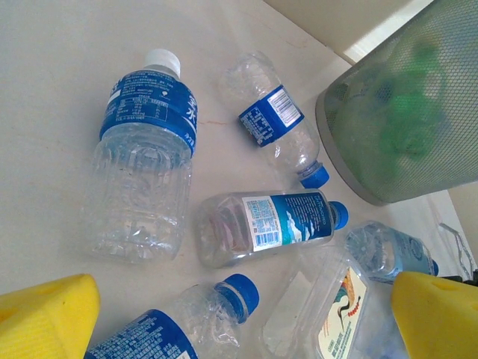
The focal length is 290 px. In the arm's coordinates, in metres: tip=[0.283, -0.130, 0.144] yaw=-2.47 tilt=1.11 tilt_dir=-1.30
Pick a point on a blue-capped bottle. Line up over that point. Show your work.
Blue-capped bottle: at (187, 321)
Spot straight below the gripper: (132, 314)
Error right in the picture ≈ 0.022 m
Error up in the picture ≈ -0.005 m
Picture right, in the arm's axes = (cos(yaw), sin(yaw)) = (cos(-2.47), sin(-2.47)) = (-0.783, -0.622)
Picture up, in the arm's axes = (-sin(yaw), cos(yaw)) = (0.622, -0.783)
Move = error right × picture right + error up × picture up = 0.022 × (-0.783, -0.622) + (-0.005) × (0.622, -0.783) = (-0.020, -0.010) m
Goal = tip + move = (0.283, -0.130) + (-0.020, -0.010) = (0.263, -0.140) m
Distance to move = √((-0.020)² + (-0.010)²) = 0.022 m
Lined up to begin with (within 0.02 m)? 0.022 ≥ 0.02, so no
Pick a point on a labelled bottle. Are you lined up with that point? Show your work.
Labelled bottle: at (269, 224)
Spot straight below the gripper: (132, 314)
Error right in the picture ≈ 0.084 m
Error up in the picture ≈ 0.064 m
Picture right, in the arm's axes = (cos(yaw), sin(yaw)) = (cos(-2.47), sin(-2.47)) = (-0.783, -0.622)
Picture up, in the arm's axes = (-sin(yaw), cos(yaw)) = (0.622, -0.783)
Move = error right × picture right + error up × picture up = 0.084 × (-0.783, -0.622) + 0.064 × (0.622, -0.783) = (-0.026, -0.102) m
Goal = tip + move = (0.283, -0.130) + (-0.026, -0.102) = (0.257, -0.232) m
Distance to move = √((-0.026)² + (-0.102)²) = 0.105 m
Lined up (within 0.02 m)? 0.105 ≥ 0.02, so no
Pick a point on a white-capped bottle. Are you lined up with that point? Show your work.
White-capped bottle: at (146, 161)
Spot straight below the gripper: (132, 314)
Error right in the picture ≈ -0.018 m (as if seen from straight overhead; perspective puts the point's pixel right of the landing spot)
Error up in the picture ≈ 0.078 m
Picture right, in the arm's axes = (cos(yaw), sin(yaw)) = (cos(-2.47), sin(-2.47)) = (-0.783, -0.622)
Picture up, in the arm's axes = (-sin(yaw), cos(yaw)) = (0.622, -0.783)
Move = error right × picture right + error up × picture up = -0.018 × (-0.783, -0.622) + 0.078 × (0.622, -0.783) = (0.063, -0.050) m
Goal = tip + move = (0.283, -0.130) + (0.063, -0.050) = (0.346, -0.180) m
Distance to move = √(0.063² + (-0.050)²) = 0.080 m
Lined up (within 0.02 m)? 0.080 ≥ 0.02, so no
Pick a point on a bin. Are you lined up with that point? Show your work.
Bin: at (403, 112)
Spot straight below the gripper: (132, 314)
Error right in the picture ≈ 0.241 m
Error up in the picture ≈ 0.213 m
Picture right, in the arm's axes = (cos(yaw), sin(yaw)) = (cos(-2.47), sin(-2.47)) = (-0.783, -0.622)
Picture up, in the arm's axes = (-sin(yaw), cos(yaw)) = (0.622, -0.783)
Move = error right × picture right + error up × picture up = 0.241 × (-0.783, -0.622) + 0.213 × (0.622, -0.783) = (-0.056, -0.317) m
Goal = tip + move = (0.283, -0.130) + (-0.056, -0.317) = (0.227, -0.447) m
Distance to move = √((-0.056)² + (-0.317)²) = 0.322 m
Lined up (within 0.02 m)? 0.322 ≥ 0.02, so no
